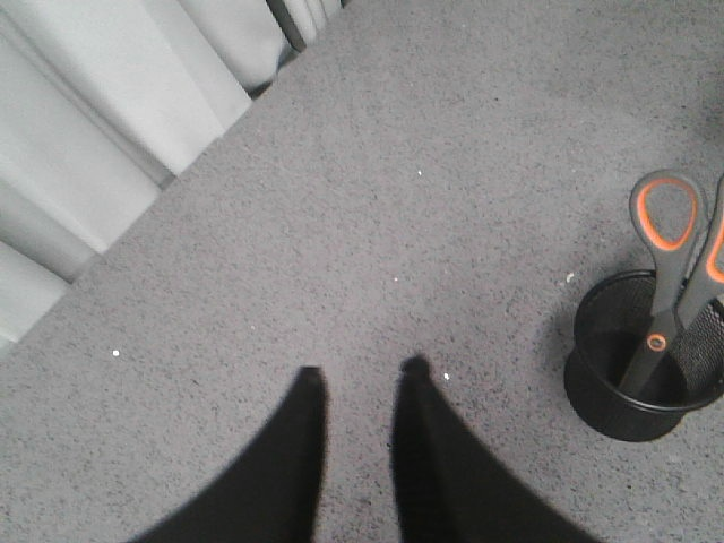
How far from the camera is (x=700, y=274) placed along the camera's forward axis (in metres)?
0.304

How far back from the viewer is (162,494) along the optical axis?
43.1cm

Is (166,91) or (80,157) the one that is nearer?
(80,157)

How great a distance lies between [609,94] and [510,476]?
1.839ft

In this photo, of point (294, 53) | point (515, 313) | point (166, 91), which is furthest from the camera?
point (294, 53)

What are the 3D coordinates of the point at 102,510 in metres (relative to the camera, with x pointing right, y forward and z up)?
(-0.200, 0.433, -0.201)

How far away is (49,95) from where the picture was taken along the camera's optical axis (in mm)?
460

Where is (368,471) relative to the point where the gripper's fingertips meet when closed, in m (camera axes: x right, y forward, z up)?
(0.004, 0.297, -0.131)

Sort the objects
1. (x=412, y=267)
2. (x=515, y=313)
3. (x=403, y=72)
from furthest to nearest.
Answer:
1. (x=403, y=72)
2. (x=412, y=267)
3. (x=515, y=313)

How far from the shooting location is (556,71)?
58.4cm

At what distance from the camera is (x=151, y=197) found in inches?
23.18

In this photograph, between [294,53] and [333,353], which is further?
[294,53]

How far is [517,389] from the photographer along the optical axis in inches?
16.68

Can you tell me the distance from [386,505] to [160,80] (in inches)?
16.30

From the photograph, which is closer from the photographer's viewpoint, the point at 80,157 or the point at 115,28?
the point at 115,28

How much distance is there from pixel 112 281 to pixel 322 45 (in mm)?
360

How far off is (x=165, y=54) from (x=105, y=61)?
2.08 inches

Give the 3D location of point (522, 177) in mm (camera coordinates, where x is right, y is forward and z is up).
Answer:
(149, 523, 67)

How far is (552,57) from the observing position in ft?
1.951

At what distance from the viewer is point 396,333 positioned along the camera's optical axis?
0.465m

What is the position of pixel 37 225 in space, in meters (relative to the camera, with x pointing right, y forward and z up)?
(-0.293, 0.508, 0.021)

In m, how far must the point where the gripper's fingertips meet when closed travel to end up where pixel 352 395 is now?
0.339

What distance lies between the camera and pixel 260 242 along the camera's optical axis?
53.7 centimetres

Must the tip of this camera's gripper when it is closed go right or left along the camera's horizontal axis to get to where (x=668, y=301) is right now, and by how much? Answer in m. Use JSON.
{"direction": "right", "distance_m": 0.176}

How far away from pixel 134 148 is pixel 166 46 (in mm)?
113

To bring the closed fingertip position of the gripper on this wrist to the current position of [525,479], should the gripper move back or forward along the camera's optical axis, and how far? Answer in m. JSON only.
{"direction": "forward", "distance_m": 0.275}

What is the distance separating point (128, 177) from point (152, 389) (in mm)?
214
